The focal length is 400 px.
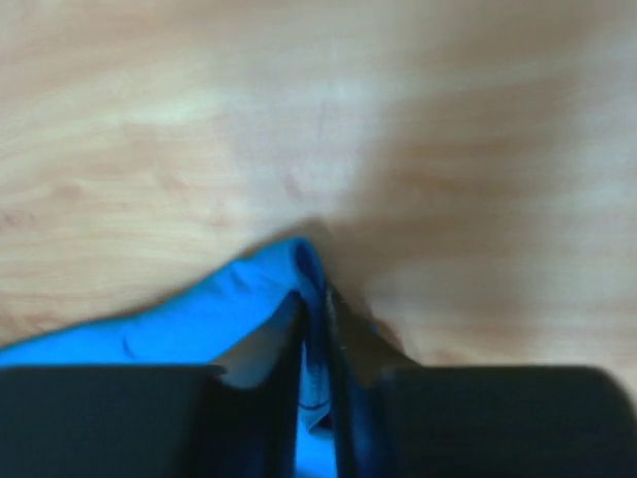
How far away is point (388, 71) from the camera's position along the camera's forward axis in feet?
0.324

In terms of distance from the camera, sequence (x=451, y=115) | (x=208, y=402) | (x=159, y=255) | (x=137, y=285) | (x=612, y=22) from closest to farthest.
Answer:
(x=208, y=402)
(x=612, y=22)
(x=451, y=115)
(x=159, y=255)
(x=137, y=285)

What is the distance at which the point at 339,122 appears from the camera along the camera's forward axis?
0.364 feet

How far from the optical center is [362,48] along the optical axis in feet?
0.322

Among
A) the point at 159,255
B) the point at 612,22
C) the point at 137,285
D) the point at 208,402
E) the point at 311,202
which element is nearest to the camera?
the point at 208,402

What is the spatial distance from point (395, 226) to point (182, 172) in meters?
0.078

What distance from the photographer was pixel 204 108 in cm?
12.5

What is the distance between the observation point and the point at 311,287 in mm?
141

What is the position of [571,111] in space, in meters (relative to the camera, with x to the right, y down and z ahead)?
(0.057, -0.029, 0.089)

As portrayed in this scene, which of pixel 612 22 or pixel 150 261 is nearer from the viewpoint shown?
pixel 612 22

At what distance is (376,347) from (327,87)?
0.068 m

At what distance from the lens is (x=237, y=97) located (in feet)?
0.388

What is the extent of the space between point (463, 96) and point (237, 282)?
0.106 metres

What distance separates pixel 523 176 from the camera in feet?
0.331

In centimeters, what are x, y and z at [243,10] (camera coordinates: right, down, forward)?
(-2.0, -5.9, 10.4)

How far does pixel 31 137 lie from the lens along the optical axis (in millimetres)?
163

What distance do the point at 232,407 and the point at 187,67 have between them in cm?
10.7

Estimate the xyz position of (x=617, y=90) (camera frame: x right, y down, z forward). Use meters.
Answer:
(0.063, -0.031, 0.084)

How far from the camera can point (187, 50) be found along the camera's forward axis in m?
0.115

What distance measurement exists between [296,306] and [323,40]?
2.86 inches

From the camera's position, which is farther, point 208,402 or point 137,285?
point 137,285

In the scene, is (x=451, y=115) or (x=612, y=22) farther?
(x=451, y=115)

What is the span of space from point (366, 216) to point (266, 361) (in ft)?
0.200
